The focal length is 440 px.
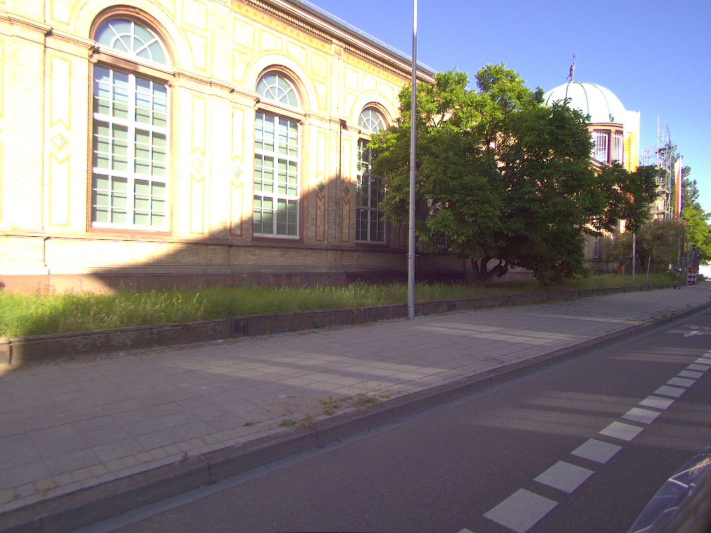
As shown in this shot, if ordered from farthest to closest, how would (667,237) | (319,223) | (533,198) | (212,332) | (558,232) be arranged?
1. (667,237)
2. (558,232)
3. (319,223)
4. (533,198)
5. (212,332)

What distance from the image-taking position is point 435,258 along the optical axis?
21724 millimetres

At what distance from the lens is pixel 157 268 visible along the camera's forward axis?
39.3 feet

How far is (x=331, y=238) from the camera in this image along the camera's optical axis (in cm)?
1674

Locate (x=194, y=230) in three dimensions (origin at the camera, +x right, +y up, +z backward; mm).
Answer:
(-4800, 1022, -12865)

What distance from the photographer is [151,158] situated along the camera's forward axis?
40.2 feet

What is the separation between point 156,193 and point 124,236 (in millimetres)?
1722

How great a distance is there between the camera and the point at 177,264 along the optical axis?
1243 centimetres

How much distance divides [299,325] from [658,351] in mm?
6615

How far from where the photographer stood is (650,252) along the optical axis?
36408 mm

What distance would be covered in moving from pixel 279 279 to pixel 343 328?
257 inches

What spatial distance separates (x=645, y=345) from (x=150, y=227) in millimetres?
12247

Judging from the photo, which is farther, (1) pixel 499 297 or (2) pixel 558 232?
(2) pixel 558 232

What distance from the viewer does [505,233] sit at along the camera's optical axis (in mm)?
14681

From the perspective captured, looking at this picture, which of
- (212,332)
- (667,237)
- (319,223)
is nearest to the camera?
(212,332)

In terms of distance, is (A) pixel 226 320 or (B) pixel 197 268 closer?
(A) pixel 226 320

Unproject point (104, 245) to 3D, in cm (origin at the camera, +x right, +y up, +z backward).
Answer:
(-652, 53, -1107)

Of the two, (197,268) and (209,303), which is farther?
(197,268)

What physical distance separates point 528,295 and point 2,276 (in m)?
15.1

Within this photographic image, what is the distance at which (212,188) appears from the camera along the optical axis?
1315cm

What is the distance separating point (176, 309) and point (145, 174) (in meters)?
6.68

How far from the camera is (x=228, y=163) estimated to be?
1361 cm

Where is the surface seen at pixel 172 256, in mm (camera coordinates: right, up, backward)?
(-5267, 282, -12347)
